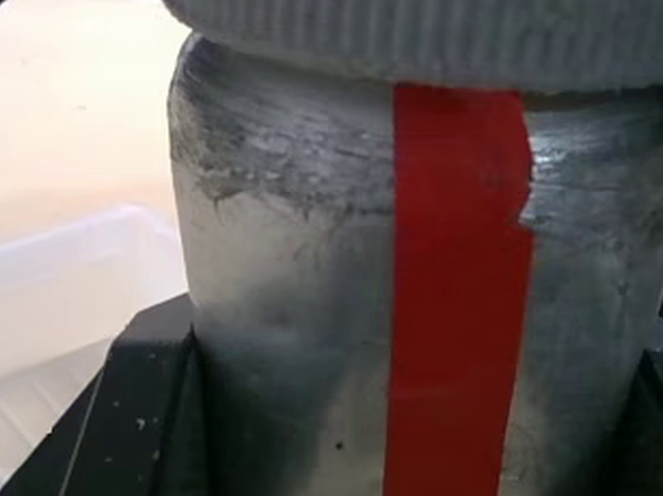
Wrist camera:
How far into the scene is the spot at 307,449, counting from the camera? [cm]
Answer: 7.0 centimetres.
Tell me the distance from the viewpoint to the jar @ 437,456. [cm]
Answer: 6.8 centimetres.
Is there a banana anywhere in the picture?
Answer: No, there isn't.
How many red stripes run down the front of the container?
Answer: There is one red stripe.
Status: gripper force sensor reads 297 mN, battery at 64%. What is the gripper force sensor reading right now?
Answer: 297 mN
Work out how far the spot at 644,180 is from the camera's viewpoint. [cm]
Answer: 6.3 centimetres.
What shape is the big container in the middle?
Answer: Roughly cylindrical
